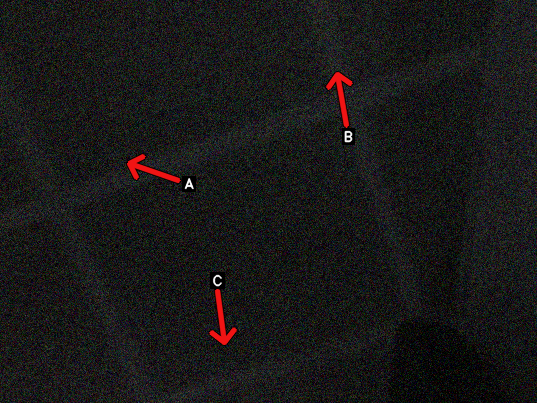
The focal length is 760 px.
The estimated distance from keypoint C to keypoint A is 3.7 centimetres.
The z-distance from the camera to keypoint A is 12.3 centimetres.
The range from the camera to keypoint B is 12.0 centimetres.
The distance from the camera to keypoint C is 13.5 centimetres.
